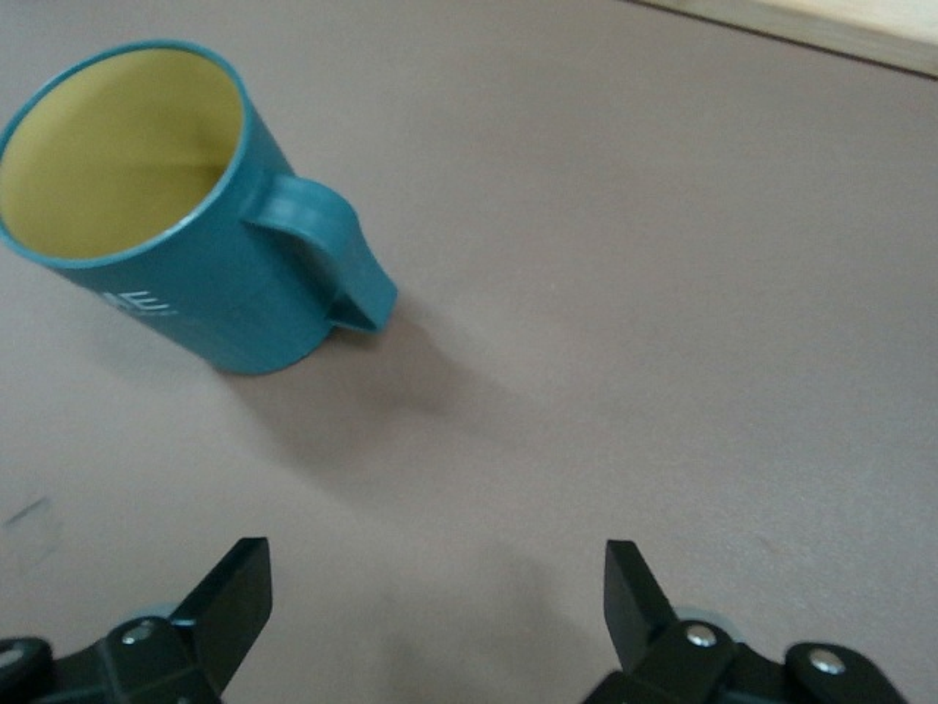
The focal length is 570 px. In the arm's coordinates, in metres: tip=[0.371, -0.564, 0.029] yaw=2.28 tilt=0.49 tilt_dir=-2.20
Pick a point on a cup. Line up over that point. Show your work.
Cup: at (161, 206)
Spot straight below the gripper: (458, 575)
Error right in the image ≈ -0.110 m
Error up in the image ≈ 0.136 m
Image right, in the arm's axes = (cos(yaw), sin(yaw)) = (cos(2.28), sin(2.28)) = (-0.651, 0.759)
Image up, in the arm's axes = (-sin(yaw), cos(yaw)) = (-0.759, -0.651)
Move = error right × image right + error up × image up = -0.110 × (-0.651, 0.759) + 0.136 × (-0.759, -0.651) = (-0.032, -0.172) m
Goal = tip + move = (0.371, -0.564) + (-0.032, -0.172) = (0.339, -0.736) m
Length of the move = √((-0.032)² + (-0.172)²) = 0.175 m
Already lined up (within 0.02 m)? 0.175 ≥ 0.02, so no
